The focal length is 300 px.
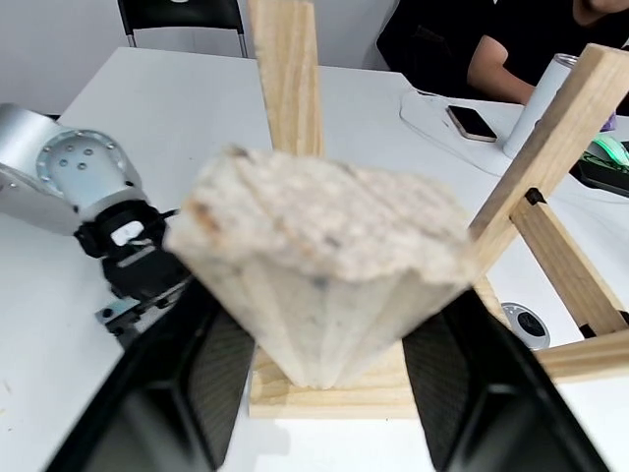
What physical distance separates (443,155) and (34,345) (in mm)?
555

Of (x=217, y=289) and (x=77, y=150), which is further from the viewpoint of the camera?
(x=77, y=150)

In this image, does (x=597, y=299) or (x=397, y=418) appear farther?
(x=397, y=418)

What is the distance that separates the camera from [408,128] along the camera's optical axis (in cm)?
54.6

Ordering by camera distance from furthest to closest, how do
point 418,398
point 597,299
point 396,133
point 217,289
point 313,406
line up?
point 396,133 > point 313,406 > point 597,299 > point 418,398 > point 217,289

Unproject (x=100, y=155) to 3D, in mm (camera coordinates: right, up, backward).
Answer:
(-149, 65, -204)

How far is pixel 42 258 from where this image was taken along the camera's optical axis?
0.284 meters

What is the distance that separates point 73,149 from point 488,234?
300 mm

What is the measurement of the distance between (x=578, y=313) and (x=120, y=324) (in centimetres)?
28.4

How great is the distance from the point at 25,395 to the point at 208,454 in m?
0.243

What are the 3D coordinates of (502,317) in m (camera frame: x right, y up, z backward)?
(0.170, -0.061, -0.276)

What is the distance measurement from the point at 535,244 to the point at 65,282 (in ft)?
1.244

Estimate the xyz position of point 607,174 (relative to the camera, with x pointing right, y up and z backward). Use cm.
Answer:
(49.3, 13.0, -50.2)

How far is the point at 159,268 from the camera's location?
0.202m

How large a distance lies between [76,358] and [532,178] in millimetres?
354

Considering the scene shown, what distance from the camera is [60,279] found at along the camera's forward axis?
0.272 metres

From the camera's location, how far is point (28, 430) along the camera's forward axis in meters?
0.196

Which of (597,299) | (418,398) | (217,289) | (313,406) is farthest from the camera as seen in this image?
(313,406)

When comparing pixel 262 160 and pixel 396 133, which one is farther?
pixel 396 133

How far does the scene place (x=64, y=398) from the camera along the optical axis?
0.212 meters

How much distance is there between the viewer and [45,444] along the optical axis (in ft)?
0.632

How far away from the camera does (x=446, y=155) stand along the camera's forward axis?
1.629ft

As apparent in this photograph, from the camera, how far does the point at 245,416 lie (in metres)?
0.217
